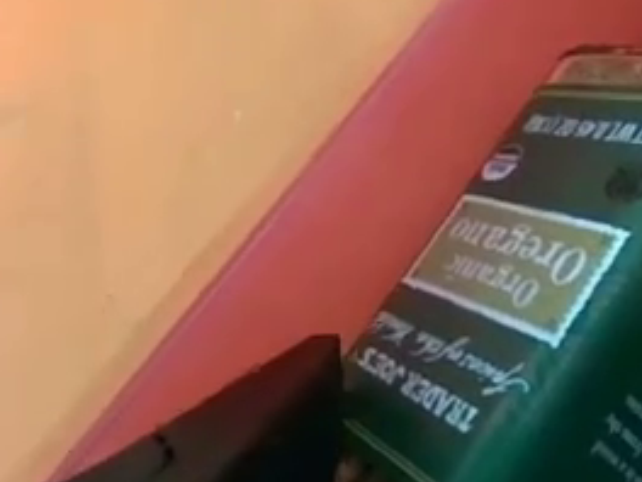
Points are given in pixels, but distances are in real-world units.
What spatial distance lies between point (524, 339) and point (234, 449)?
0.128 ft

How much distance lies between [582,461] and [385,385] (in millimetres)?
27

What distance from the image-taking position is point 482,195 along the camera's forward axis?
0.111 meters

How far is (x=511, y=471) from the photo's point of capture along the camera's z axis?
0.089 meters

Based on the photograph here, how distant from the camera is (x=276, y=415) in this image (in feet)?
0.266

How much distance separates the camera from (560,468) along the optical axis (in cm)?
9.0

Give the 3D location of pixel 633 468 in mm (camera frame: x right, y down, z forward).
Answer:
(39, 29, 94)

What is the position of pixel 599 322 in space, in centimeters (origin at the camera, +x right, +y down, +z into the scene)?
(3.4, 1.0, 9.0)

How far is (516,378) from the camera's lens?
0.092 metres

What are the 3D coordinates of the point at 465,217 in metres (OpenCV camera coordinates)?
(0.021, -0.003, 0.111)

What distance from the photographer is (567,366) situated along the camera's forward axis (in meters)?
0.090

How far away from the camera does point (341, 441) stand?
0.102 metres

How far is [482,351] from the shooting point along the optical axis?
9.7 cm

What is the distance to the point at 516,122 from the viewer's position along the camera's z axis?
115 millimetres
